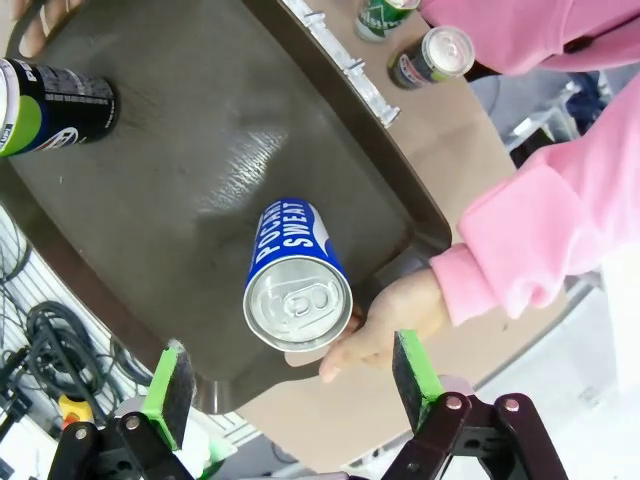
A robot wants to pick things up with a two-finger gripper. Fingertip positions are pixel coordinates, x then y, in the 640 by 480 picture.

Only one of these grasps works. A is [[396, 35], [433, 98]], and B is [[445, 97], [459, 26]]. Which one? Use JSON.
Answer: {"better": "B", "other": "slips"}

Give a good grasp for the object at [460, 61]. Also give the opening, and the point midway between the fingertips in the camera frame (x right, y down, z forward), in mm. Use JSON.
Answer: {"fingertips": [[420, 25], [454, 87]], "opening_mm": 78, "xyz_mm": [125, -206, 336]}

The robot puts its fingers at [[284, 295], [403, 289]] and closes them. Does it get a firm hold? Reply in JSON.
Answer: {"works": false, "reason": "finger_hits_object"}

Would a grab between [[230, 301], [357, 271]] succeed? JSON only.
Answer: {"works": true}

